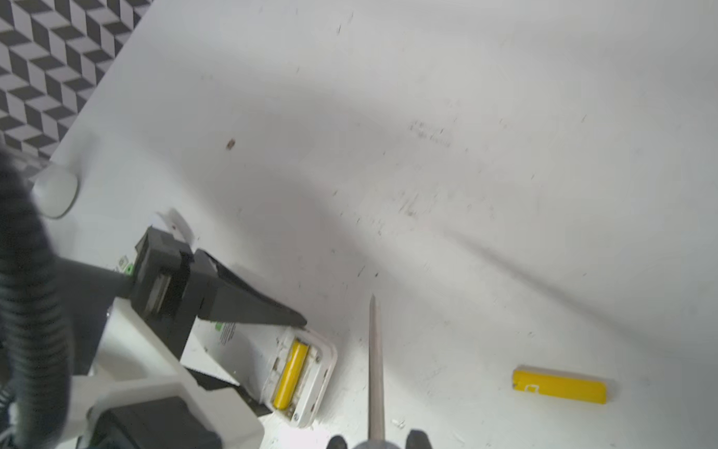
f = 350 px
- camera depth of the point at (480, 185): 23.7 centimeters
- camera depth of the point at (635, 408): 15.9 centimeters
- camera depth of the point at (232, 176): 34.7 centimeters
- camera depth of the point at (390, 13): 33.8 centimeters
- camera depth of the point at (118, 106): 49.6 centimeters
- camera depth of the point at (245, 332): 26.2 centimeters
